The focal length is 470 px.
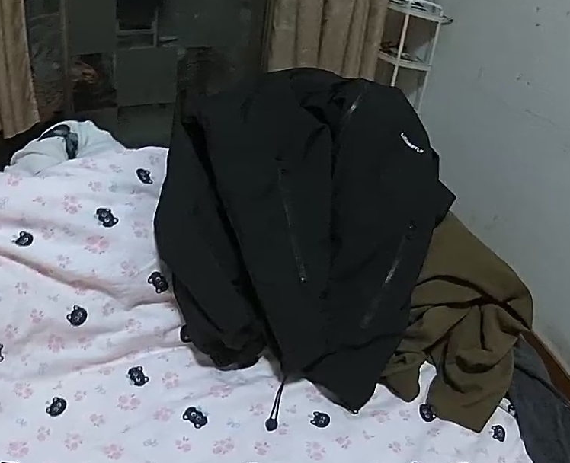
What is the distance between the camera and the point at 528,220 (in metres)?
1.55

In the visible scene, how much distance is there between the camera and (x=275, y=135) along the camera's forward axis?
28.70 inches

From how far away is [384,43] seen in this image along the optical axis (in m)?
1.89

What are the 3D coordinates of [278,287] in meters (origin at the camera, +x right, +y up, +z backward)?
(-0.009, -0.078, -0.656)

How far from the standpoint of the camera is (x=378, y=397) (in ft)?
2.22

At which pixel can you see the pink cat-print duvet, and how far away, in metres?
(46, 369), 0.593 metres

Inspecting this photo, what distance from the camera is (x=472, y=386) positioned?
676 millimetres

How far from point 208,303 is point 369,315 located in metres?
0.24

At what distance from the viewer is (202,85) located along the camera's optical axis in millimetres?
1932

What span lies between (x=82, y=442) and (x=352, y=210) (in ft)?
1.71

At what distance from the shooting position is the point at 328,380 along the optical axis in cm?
66.0

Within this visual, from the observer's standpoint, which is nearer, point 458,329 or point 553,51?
point 458,329

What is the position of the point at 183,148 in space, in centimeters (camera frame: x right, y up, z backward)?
(-14.8, 12.8, -68.7)

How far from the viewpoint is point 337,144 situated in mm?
754

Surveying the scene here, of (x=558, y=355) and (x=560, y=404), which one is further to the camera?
(x=558, y=355)

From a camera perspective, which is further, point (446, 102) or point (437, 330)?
point (446, 102)

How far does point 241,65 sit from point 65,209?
1.51 metres

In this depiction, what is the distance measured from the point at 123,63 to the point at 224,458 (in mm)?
1624
